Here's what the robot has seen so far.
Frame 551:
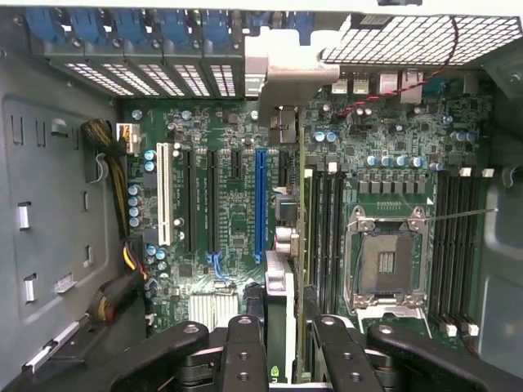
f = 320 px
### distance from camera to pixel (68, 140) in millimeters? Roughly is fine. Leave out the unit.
201

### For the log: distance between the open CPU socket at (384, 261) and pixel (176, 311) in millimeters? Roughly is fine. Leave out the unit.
195

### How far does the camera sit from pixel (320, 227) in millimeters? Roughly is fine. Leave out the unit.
288

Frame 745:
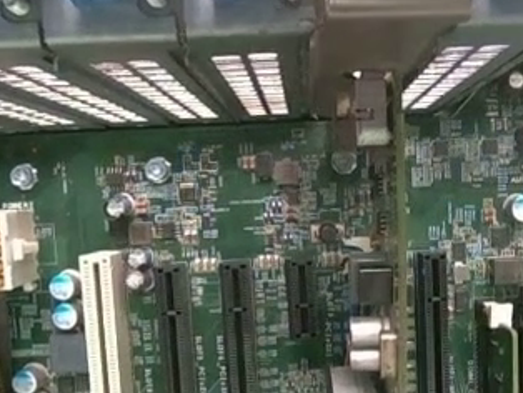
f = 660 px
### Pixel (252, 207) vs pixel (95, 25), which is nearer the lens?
pixel (95, 25)

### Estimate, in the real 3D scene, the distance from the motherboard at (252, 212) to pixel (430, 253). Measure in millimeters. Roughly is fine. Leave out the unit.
58

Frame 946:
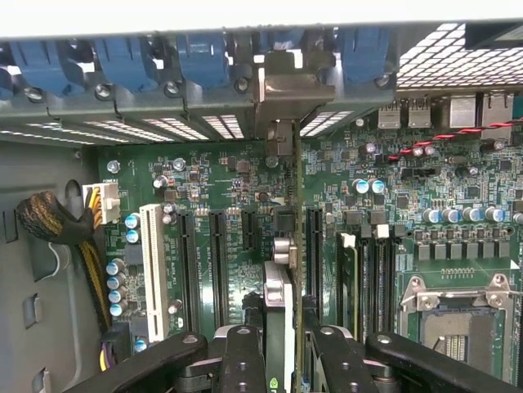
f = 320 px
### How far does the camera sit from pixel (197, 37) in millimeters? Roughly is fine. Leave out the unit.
79

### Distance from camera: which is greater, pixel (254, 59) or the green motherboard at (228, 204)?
green motherboard at (228, 204)

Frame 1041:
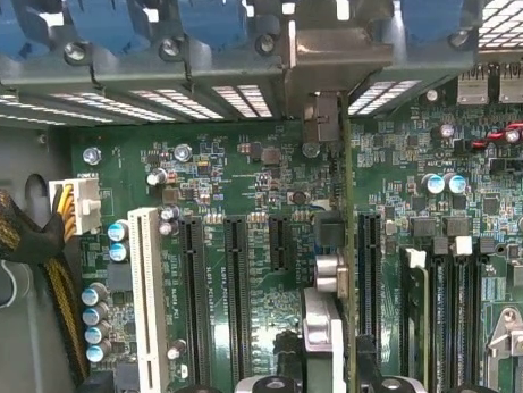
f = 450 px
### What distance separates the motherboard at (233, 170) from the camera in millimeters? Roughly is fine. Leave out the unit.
208

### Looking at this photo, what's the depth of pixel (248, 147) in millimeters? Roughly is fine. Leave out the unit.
207

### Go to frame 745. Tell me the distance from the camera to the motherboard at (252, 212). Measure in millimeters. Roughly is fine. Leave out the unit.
211

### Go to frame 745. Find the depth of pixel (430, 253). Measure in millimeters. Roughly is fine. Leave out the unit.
199

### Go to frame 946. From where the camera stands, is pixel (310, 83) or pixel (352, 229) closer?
pixel (310, 83)

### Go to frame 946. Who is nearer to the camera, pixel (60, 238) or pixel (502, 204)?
pixel (60, 238)

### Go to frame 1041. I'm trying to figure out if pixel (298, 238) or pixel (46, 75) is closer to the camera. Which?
pixel (46, 75)

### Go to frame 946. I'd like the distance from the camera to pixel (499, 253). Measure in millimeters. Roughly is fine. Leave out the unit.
205

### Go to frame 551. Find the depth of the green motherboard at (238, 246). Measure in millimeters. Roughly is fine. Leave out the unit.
287

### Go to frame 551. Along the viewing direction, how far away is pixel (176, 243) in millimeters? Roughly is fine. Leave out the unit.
286

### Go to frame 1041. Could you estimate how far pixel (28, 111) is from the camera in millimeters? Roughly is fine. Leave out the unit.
146

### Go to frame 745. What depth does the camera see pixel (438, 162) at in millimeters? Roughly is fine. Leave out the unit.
206

